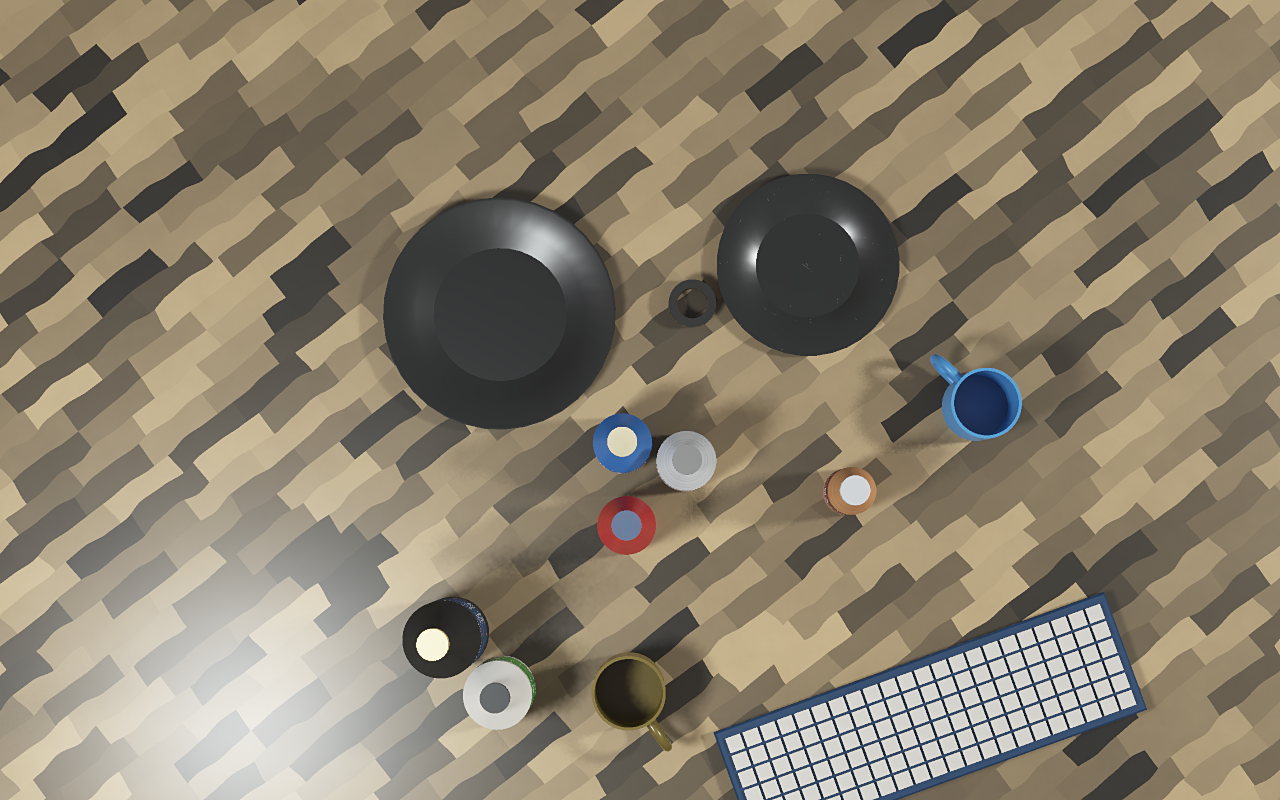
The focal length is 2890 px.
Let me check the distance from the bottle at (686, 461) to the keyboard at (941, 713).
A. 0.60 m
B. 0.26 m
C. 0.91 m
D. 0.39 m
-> D
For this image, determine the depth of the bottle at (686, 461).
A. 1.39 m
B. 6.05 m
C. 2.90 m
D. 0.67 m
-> C
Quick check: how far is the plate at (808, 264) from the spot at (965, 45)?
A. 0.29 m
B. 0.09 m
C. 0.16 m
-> A
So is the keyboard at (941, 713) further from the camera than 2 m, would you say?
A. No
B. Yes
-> B
